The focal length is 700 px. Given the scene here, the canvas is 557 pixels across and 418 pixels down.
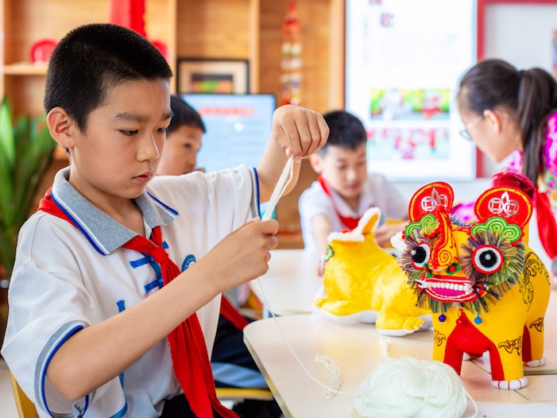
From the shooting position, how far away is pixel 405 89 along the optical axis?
3.65 meters

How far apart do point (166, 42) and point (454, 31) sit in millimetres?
1473

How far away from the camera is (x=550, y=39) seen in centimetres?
366

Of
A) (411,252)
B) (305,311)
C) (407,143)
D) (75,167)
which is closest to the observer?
(411,252)

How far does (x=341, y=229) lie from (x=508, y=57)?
6.41ft

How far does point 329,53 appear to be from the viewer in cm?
362

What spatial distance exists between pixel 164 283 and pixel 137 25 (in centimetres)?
248

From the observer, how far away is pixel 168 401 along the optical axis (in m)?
1.09

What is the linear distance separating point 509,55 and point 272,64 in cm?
125

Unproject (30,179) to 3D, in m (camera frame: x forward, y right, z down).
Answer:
(3.10, -1.09, -0.13)

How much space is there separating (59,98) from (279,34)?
2666 mm

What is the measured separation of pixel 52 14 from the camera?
345 centimetres

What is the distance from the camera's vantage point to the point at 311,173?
3.60 m

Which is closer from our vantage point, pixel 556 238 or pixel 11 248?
pixel 556 238

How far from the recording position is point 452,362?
915mm

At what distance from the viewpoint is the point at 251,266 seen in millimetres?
908

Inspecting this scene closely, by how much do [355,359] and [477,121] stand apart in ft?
3.79

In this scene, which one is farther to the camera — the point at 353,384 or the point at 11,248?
the point at 11,248

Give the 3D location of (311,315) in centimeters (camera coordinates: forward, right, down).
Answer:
(130, 6, 20)

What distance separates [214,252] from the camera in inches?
35.6

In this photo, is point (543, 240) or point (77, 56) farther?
point (543, 240)

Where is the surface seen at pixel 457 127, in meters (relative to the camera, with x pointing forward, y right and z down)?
(3.65, 0.93, -0.42)

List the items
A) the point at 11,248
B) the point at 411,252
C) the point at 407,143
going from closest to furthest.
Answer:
the point at 411,252
the point at 11,248
the point at 407,143
